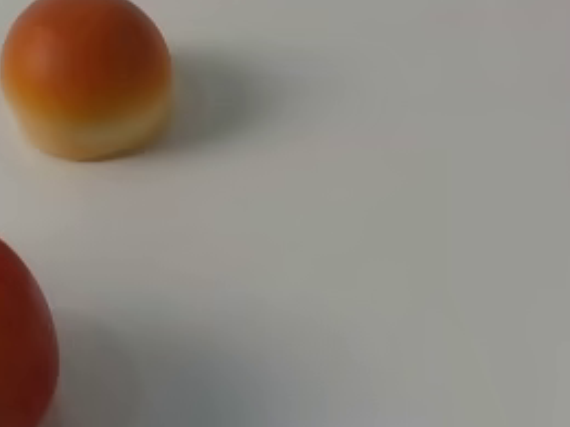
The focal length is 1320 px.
farther object (the spot at x=303, y=53 | the spot at x=365, y=259): the spot at x=303, y=53
depth at the spot at x=257, y=259: 48.6 cm
the spot at x=185, y=358 camera depth: 45.5 cm
farthest of the spot at x=308, y=209 and the spot at x=246, y=5: the spot at x=246, y=5
sensor-to-spot at x=520, y=200 distance: 50.4 cm
point-to-point distance the spot at x=246, y=5–the spot at x=257, y=259: 14.9 cm
true distance the spot at x=303, y=53 to the spot at x=185, y=358: 16.7 cm
dist the spot at x=520, y=200 to the spot at x=365, y=259: 6.7 cm
